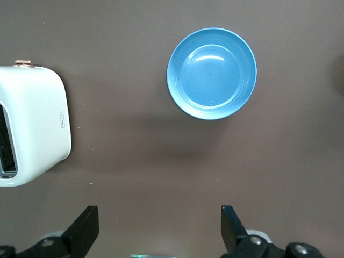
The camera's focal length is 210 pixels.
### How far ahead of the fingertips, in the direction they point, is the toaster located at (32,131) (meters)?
0.225 m

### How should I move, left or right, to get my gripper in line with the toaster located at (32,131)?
left

